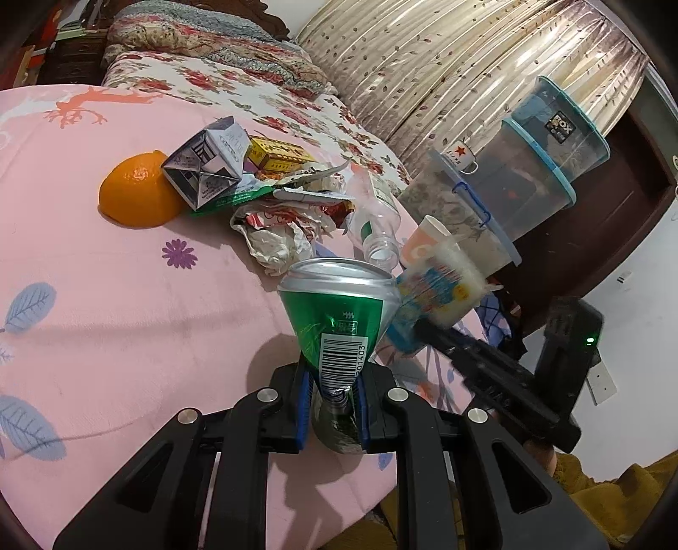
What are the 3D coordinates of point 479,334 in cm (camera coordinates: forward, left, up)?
(48.0, -30.9, -10.4)

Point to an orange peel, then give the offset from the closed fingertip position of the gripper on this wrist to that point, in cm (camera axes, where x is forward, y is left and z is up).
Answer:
[136,195], offset (0.3, 13.5, 9.6)

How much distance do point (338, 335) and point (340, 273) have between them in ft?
0.072

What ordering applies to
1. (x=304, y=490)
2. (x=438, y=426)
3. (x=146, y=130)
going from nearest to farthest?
(x=438, y=426) < (x=304, y=490) < (x=146, y=130)

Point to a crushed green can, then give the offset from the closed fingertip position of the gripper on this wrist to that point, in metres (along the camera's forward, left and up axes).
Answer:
(339,313), offset (-0.048, -0.003, 0.025)

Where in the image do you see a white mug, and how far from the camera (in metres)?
(462, 155), 0.690 metres

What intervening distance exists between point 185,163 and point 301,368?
0.499 feet

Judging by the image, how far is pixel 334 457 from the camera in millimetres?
147

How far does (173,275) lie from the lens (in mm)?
149

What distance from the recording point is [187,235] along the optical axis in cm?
17.4

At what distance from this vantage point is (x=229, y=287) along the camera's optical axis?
176 millimetres

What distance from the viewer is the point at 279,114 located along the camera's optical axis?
790 mm

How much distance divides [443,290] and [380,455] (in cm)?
14.6

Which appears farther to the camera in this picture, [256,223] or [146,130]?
[146,130]

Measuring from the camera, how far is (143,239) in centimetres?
14.5

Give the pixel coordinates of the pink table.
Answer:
[85,262]

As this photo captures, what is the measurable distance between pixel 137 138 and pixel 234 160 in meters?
0.169

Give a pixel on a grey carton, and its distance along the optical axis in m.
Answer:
(208,163), 0.147 m

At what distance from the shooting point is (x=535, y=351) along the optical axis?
100.0 centimetres

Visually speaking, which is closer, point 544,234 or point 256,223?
point 256,223

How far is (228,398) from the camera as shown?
0.130 metres

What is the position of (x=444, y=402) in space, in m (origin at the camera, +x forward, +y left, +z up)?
(0.268, -0.134, -0.141)

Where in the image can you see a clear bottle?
(377,229)
